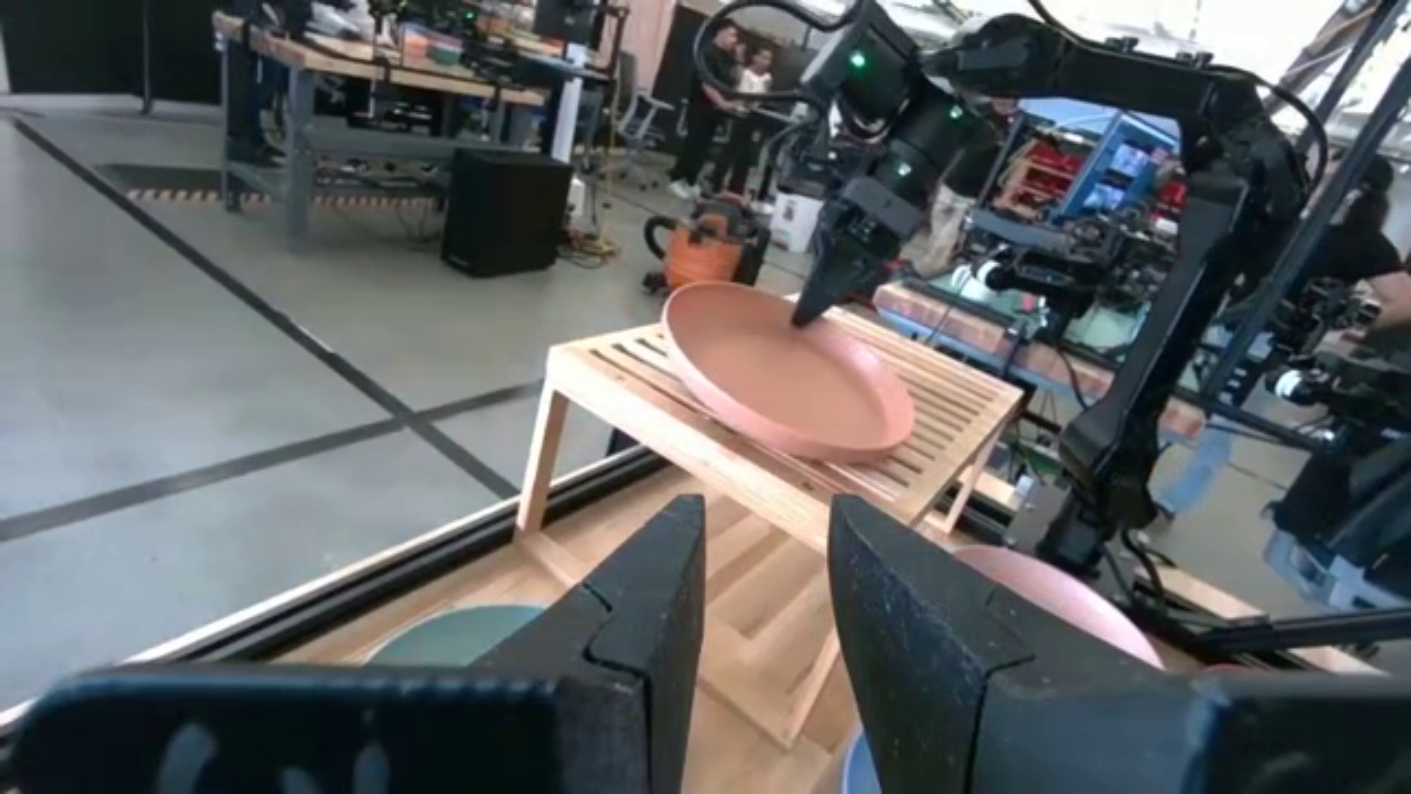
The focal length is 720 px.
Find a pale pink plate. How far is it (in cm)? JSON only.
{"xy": [801, 389], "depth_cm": 51.0}
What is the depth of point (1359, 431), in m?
1.598
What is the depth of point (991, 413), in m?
0.602
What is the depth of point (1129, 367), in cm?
65.3
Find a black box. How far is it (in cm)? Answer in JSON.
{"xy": [508, 208], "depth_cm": 340.2}
